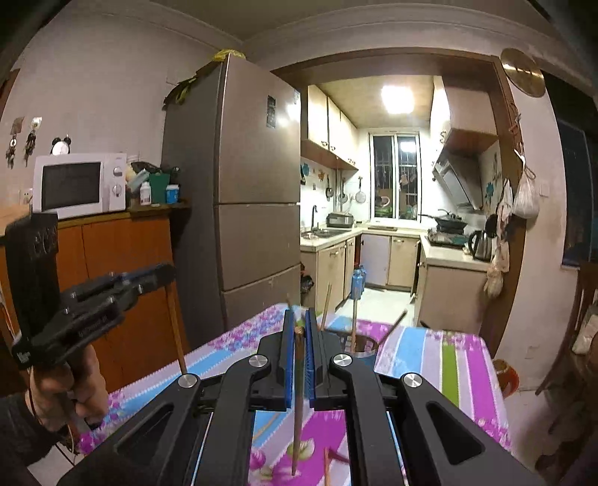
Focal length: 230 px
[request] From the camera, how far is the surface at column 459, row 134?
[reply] 113.2cm
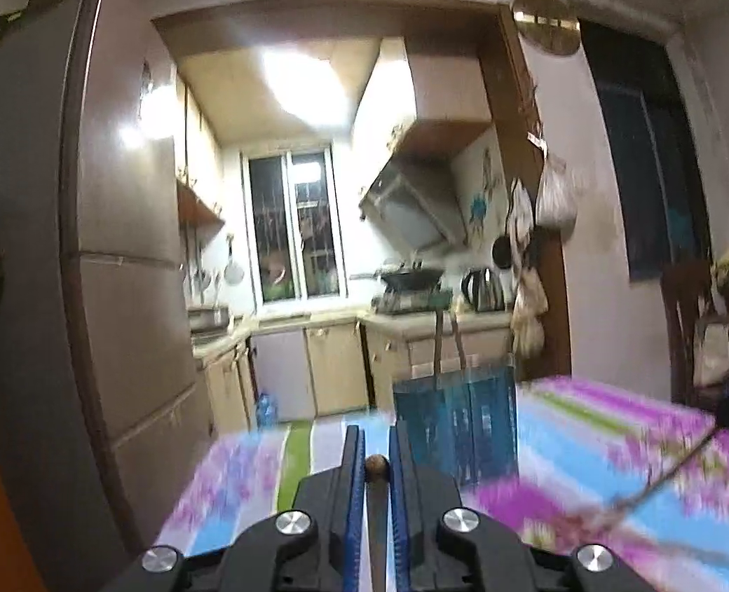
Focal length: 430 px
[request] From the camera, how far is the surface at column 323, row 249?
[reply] 371.8cm
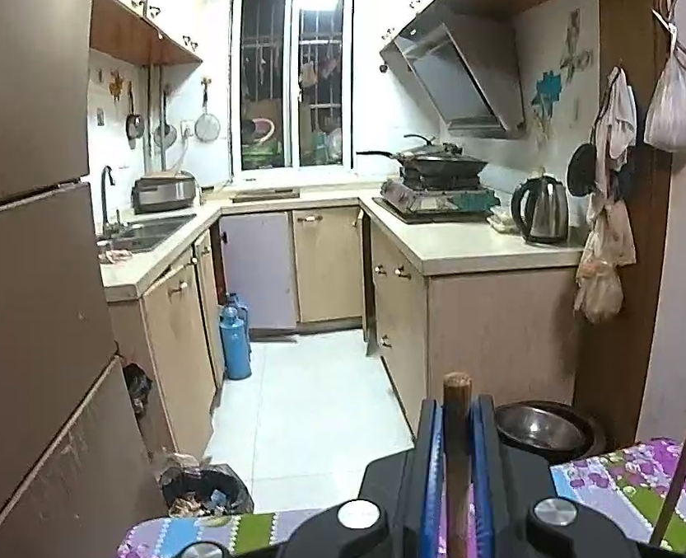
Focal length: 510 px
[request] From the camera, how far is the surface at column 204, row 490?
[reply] 132.4cm
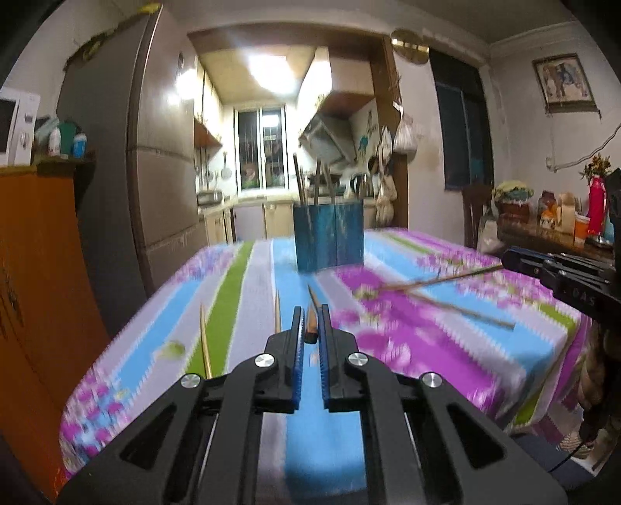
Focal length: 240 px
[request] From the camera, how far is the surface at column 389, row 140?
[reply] 143.5cm
